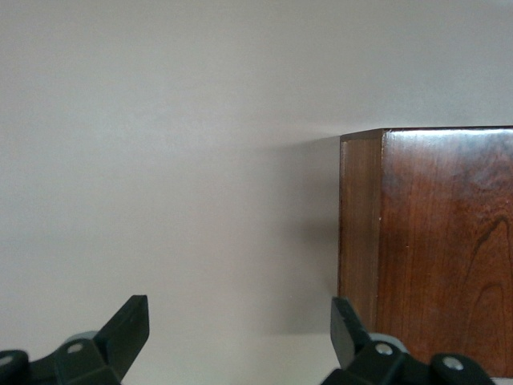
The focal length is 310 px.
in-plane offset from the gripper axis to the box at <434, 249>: 24 centimetres to the right; 3 centimetres down.
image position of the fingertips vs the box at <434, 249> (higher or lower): Lower.
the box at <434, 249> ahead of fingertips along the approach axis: 24 centimetres.
